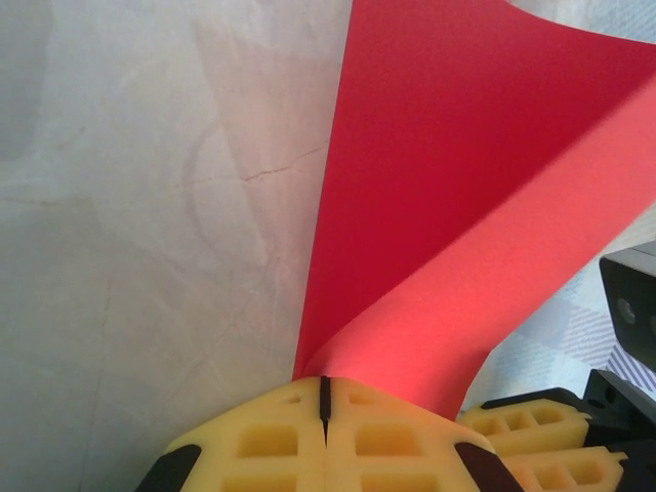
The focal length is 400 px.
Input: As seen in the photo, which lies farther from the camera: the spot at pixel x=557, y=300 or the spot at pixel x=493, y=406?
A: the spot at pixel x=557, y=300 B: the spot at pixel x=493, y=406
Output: A: the spot at pixel x=557, y=300
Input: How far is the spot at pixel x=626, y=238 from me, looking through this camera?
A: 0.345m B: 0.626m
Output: A: 0.345m
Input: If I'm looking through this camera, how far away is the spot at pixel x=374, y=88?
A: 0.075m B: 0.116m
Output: A: 0.075m
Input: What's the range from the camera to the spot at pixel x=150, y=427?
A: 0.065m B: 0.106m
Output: A: 0.065m
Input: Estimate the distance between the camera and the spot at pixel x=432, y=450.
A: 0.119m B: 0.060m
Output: B: 0.060m
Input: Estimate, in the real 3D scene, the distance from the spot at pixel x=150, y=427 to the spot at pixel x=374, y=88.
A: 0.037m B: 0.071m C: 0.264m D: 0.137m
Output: B: 0.071m
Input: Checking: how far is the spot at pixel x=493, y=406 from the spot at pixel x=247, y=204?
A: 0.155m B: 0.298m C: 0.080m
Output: A: 0.155m
